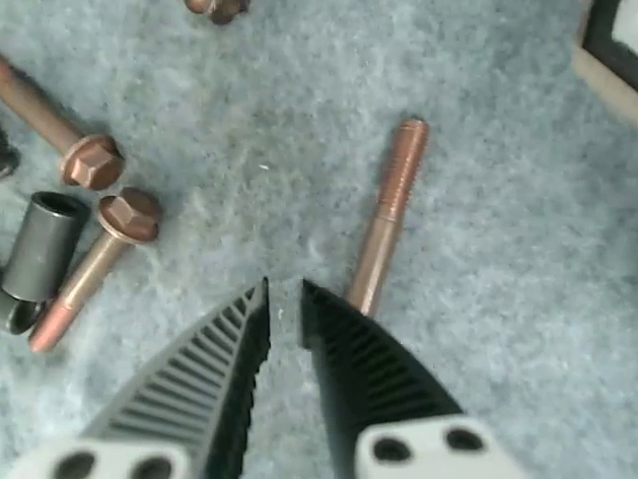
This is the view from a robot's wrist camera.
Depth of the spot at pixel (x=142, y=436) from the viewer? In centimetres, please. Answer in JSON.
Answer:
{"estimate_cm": 7.9}
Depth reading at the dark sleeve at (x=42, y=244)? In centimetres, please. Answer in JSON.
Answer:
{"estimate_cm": 15.2}
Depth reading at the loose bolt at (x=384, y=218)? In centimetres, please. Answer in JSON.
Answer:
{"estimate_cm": 14.2}
